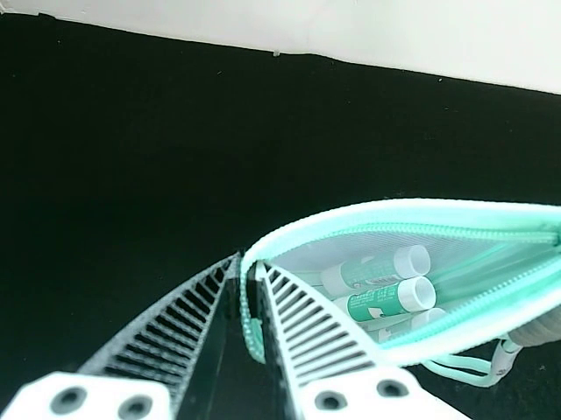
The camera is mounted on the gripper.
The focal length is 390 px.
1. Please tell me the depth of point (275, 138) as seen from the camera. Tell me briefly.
Looks like 357 mm.
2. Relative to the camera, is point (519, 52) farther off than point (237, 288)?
yes
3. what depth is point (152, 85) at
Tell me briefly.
366 mm, roughly.
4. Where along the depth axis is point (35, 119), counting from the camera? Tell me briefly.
355 mm, roughly.
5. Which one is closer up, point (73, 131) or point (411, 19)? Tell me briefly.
I'd say point (73, 131).
